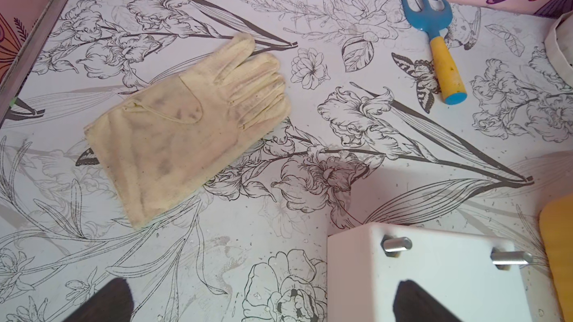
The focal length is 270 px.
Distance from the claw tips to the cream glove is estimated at 25.5 centimetres.
